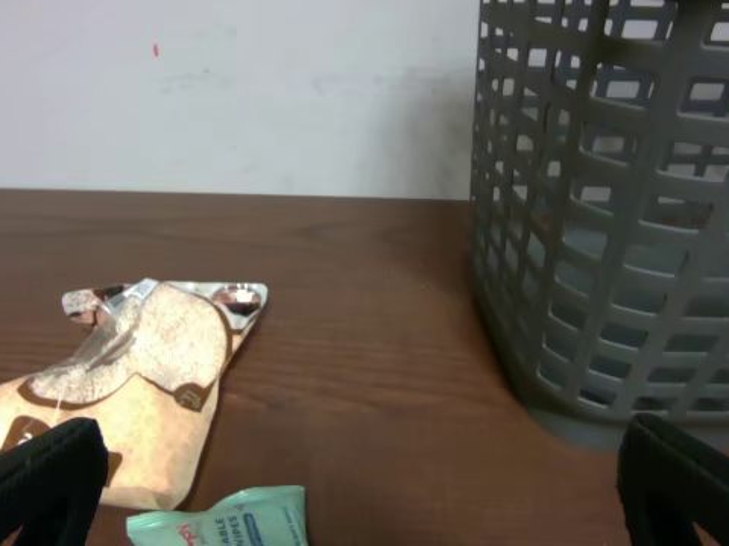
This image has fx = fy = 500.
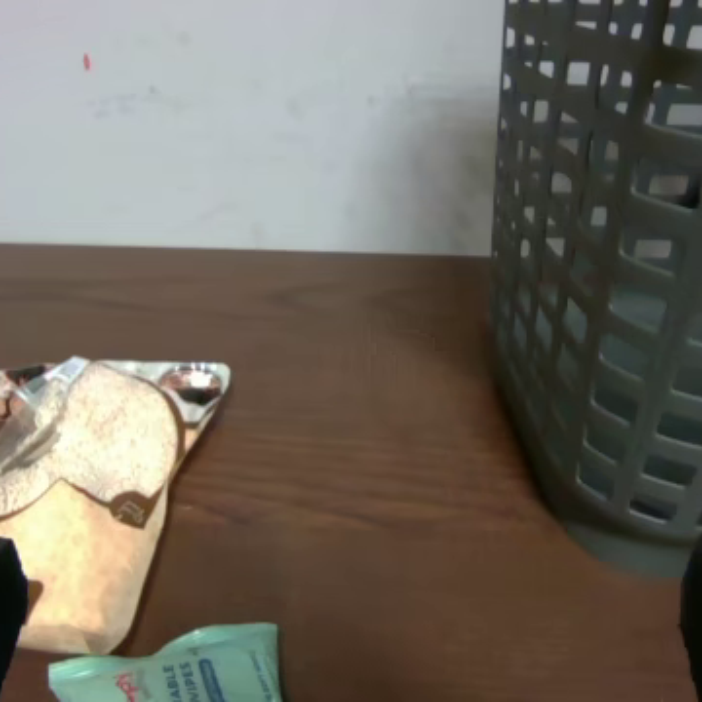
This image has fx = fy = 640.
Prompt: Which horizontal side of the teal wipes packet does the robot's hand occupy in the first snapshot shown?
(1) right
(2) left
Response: 1

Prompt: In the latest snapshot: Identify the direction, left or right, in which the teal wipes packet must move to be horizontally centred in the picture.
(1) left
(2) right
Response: 2

